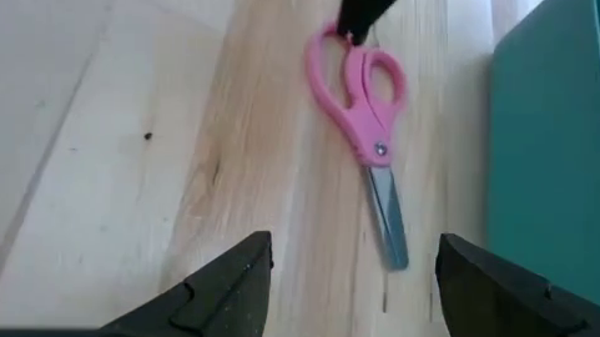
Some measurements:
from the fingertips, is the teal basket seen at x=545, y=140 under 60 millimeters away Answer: no
